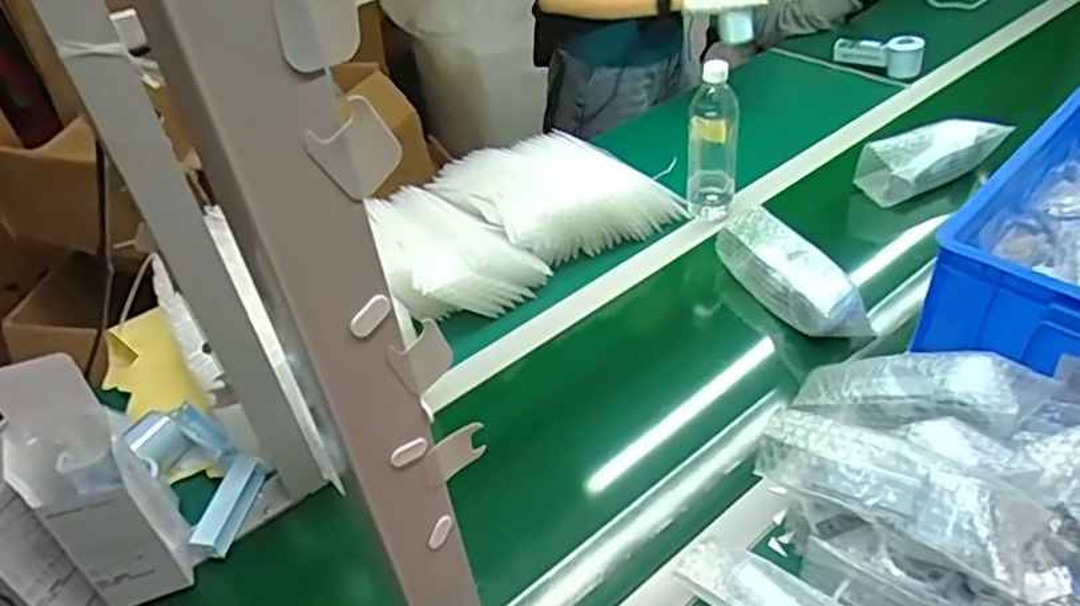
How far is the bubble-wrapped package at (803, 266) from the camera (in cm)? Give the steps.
Edges: (730, 218), (870, 337)
True size ≈ 22.5 cm
Size in pixels = sqrt((870 - 730)^2 + (337 - 218)^2) = 184 px
Focal length ≈ 760 px
Depth = focal length * true size / size in pixels = 760 * 22.5 / 184 = 92.9 cm
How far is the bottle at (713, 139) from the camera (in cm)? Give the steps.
Edges: (717, 59), (708, 220)
True size ≈ 22.4 cm
Size in pixels = sqrt((717 - 708)^2 + (220 - 59)^2) = 161 px
Depth = focal length * true size / size in pixels = 760 * 22.4 / 161 = 105.7 cm
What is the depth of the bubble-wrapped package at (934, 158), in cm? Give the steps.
Edges: (861, 191), (1014, 126)
True size ≈ 23.9 cm
Size in pixels = sqrt((1014 - 861)^2 + (191 - 126)^2) = 166 px
Depth = focal length * true size / size in pixels = 760 * 23.9 / 166 = 109.4 cm
